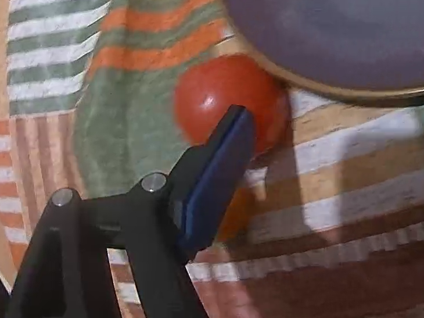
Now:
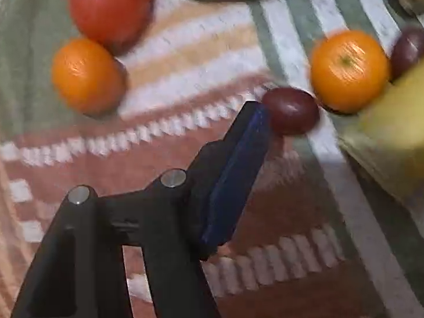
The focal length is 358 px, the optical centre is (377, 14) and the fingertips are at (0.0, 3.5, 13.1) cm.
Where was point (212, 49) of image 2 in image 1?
[368, 169]
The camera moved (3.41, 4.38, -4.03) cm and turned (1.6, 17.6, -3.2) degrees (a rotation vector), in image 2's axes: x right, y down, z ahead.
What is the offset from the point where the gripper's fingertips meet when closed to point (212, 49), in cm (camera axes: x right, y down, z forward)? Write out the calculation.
Same point in image 1: (368, 169)
Lens distortion: significant, but it mostly cancels in the depth
With the camera's turn undone = (368, 169) rotated by (-1.6, -17.6, 3.2) degrees = (243, 187)
Shift in y = 187 − 49 = 138 px
Pixels from centre = 187 − 14 = 173 px
Depth = (focal length × move down − pixels from centre × move ahead) / shift = (358 × 4.38 − 173 × (-4.03)) / 138 = (1568.04 − (-697.19)) / 138 = 2265.23 / 138 = 16.4 cm
Right of the camera ≈ -8.2 cm
Down from the camera ≈ 1.7 cm
From the fingertips = (right, down, depth) − fingertips = (-8.2, 1.7, 16.4) − (0.0, 3.5, 13.1) = (-8.2, -1.8, 3.3) cm
Between the fingers? no
